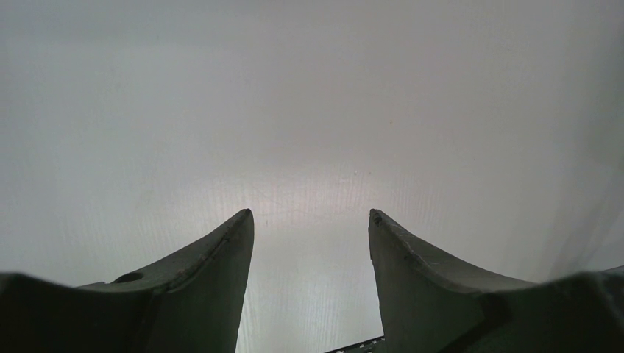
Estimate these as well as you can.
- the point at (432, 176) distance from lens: 32.3 cm.
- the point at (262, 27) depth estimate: 22.0 cm.
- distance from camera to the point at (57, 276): 24.1 cm.
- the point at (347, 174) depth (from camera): 29.0 cm.
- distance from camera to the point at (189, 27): 20.5 cm.
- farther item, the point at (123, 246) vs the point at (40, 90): The point at (123, 246).
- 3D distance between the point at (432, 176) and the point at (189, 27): 25.4 cm.
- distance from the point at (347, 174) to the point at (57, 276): 24.6 cm.
